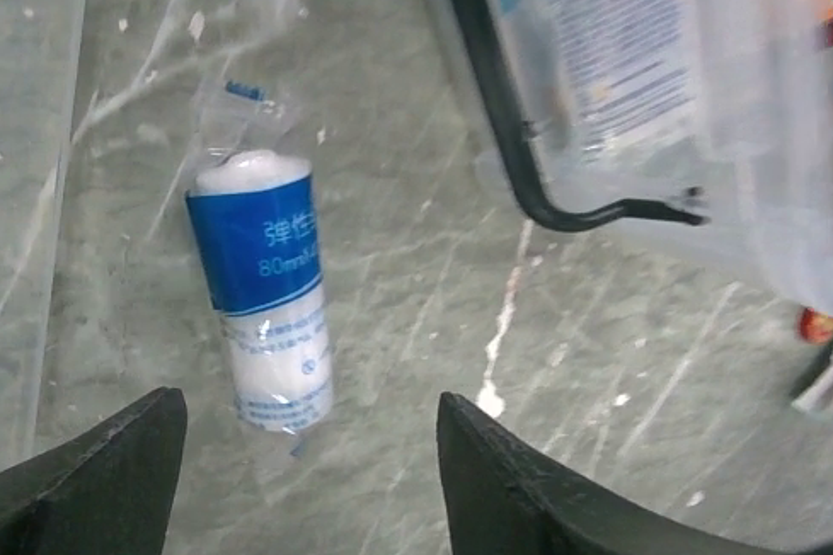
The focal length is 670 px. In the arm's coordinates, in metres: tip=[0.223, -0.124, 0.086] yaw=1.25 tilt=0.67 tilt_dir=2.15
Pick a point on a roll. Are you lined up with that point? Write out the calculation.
Roll: at (270, 295)
Where the gripper would land, going straight down: (266, 334)
Offset right in the image ≈ 0.001 m
Offset up in the image ≈ 0.012 m
Image right, in the arm's axes = (cos(yaw), sin(yaw)) = (cos(1.25), sin(1.25)) = (0.315, 0.949)
Image up, in the arm's axes = (-sin(yaw), cos(yaw)) = (-0.949, 0.315)
Move = offset right × image right + offset up × image up = 0.001 × (0.315, 0.949) + 0.012 × (-0.949, 0.315) = (-0.011, 0.005) m
Goal = tip + move = (0.223, -0.124) + (-0.011, 0.005) = (0.212, -0.119) m
Length of the move = √((-0.011)² + 0.005²) = 0.012 m
Lined up (within 0.02 m)? 0.012 < 0.02, so yes
